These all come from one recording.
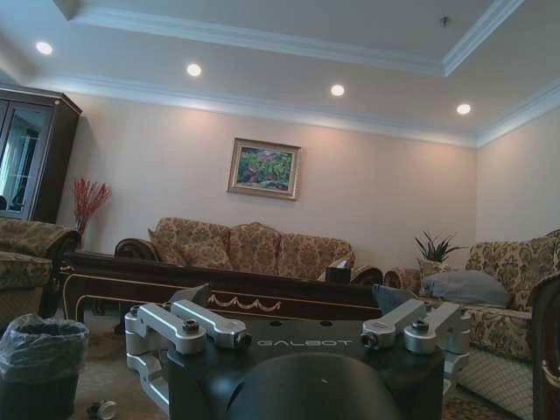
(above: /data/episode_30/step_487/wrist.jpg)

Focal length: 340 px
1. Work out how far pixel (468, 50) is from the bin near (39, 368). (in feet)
11.5
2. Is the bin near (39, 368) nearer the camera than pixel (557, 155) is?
yes
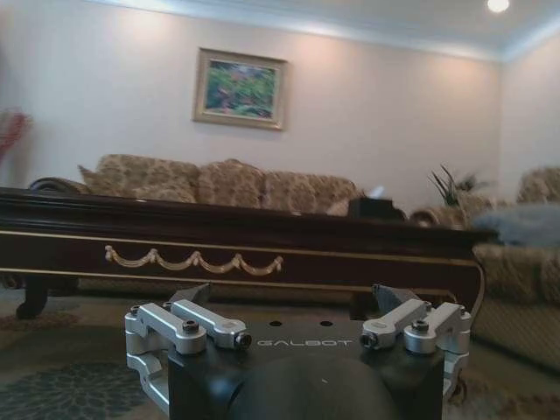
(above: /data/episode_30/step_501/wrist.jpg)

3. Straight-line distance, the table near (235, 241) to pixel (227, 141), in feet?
7.3
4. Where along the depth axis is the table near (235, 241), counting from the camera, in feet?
3.0
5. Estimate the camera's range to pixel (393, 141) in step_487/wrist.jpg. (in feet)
13.6
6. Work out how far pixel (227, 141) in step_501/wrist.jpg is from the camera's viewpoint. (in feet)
9.8
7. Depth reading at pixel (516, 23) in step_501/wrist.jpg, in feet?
10.1
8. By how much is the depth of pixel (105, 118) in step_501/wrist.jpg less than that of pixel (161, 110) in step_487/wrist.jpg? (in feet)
3.7
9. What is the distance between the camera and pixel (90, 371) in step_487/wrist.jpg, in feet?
5.0
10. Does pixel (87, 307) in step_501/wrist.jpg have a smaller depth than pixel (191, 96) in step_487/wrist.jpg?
yes
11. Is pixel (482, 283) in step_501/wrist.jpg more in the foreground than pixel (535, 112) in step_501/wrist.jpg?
yes
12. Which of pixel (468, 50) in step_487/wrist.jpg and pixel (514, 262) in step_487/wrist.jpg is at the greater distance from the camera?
pixel (468, 50) in step_487/wrist.jpg
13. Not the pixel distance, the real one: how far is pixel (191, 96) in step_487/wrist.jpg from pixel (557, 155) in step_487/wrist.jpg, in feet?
12.4
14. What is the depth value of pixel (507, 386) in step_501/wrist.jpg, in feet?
3.6
